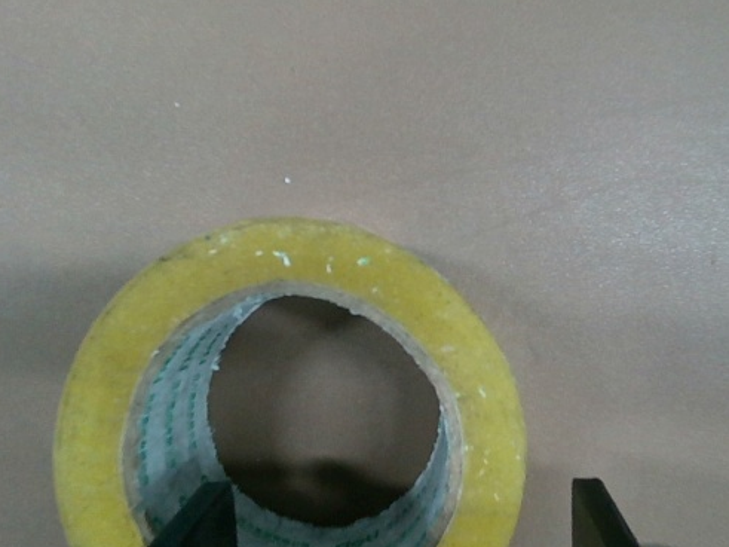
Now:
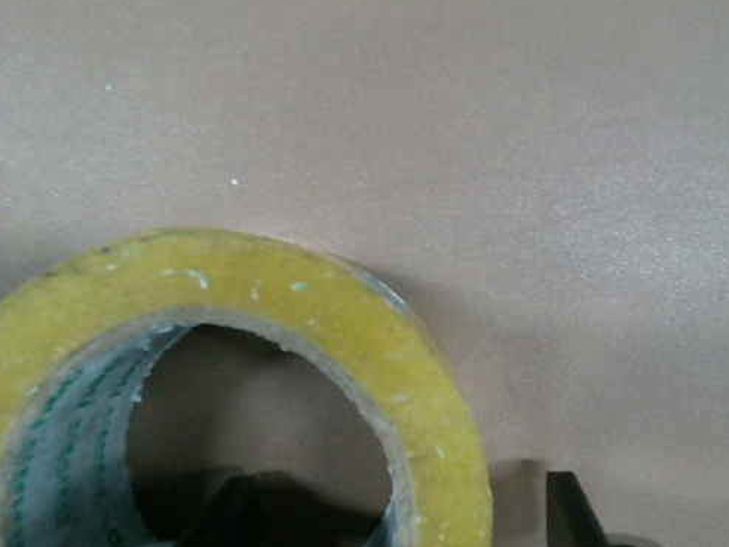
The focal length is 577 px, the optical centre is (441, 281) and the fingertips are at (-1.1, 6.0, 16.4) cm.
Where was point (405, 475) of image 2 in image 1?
[454, 412]
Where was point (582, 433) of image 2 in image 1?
[596, 385]
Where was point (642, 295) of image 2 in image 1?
[643, 262]
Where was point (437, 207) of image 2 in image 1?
[461, 193]
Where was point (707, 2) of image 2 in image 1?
[691, 2]
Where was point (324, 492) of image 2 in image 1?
[370, 457]
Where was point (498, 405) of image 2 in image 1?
[521, 362]
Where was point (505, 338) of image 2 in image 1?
[525, 304]
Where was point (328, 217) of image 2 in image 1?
[369, 207]
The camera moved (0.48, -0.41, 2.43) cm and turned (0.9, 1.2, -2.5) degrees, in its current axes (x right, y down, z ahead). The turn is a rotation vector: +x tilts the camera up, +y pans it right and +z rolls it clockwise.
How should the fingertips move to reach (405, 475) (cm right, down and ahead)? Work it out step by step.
Same point in image 1: (454, 412)
Lens distortion: small
Corrected for the turn = (454, 412) rotated by (-0.9, -1.2, 2.5) degrees = (436, 422)
Shift in y = 422 - 475 = -53 px
Pixels from centre = 422 - 281 = 141 px
Depth = (focal length * move down - pixels from centre * move ahead) / shift = (577 * (-0.41) - 141 * 2.43) / (-53) = (-236.57 - 342.63) / (-53) = -579.2 / (-53) = 10.9 cm
Right of the camera = (x - centre x) * depth / focal length = (405 - 441) * 10.9 / 577 = -0.7 cm
Down from the camera = (y - centre y) * depth / focal length = (475 - 281) * 10.9 / 577 = 3.7 cm
From the fingertips = (right, down, depth) - fingertips = (-0.7, 3.7, 10.9) - (-1.1, 6.0, 16.4) = (0.4, -2.3, -5.5) cm
Between the fingers? no
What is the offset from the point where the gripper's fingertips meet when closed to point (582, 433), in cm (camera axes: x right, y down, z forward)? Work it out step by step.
Same point in image 1: (596, 385)
Lens distortion: small
Corrected for the turn = (596, 385) rotated by (-0.9, -1.2, 2.5) degrees = (579, 400)
Shift in y = 400 - 433 = -33 px
Pixels from centre = 400 - 281 = 119 px
Depth = (focal length * move down - pixels from centre * move ahead) / shift = (577 * (-0.41) - 119 * 2.43) / (-33) = (-236.57 - 289.17) / (-33) = -525.74 / (-33) = 15.9 cm
Right of the camera = (x - centre x) * depth / focal length = (582 - 441) * 15.9 / 577 = 3.9 cm
Down from the camera = (y - centre y) * depth / focal length = (433 - 281) * 15.9 / 577 = 4.2 cm
From the fingertips = (right, down, depth) - fingertips = (3.9, 4.2, 15.9) - (-1.1, 6.0, 16.4) = (5.0, -1.8, -0.5) cm
Between the fingers? no
